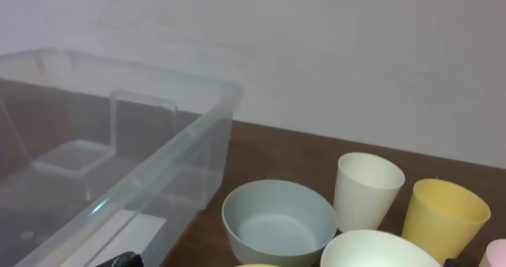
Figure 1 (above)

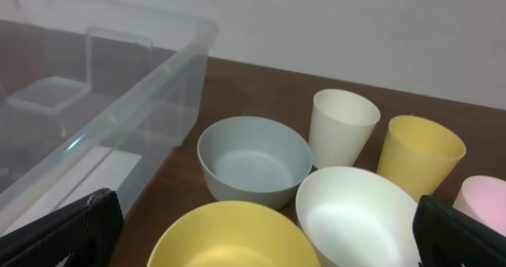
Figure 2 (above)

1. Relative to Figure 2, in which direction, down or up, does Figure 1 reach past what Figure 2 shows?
up
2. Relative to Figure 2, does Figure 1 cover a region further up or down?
up
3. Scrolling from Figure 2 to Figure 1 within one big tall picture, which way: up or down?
up
